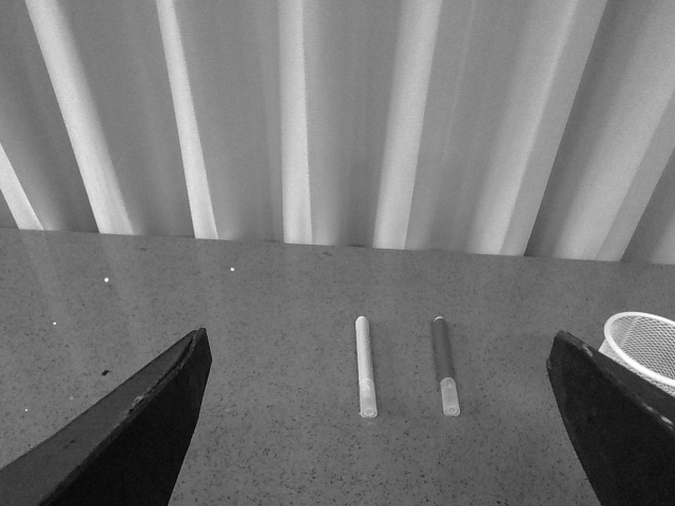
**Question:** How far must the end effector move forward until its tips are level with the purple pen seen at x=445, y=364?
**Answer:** 258 mm

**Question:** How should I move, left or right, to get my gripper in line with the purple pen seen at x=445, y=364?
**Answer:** Right

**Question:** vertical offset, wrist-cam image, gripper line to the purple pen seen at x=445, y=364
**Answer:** 255 mm down

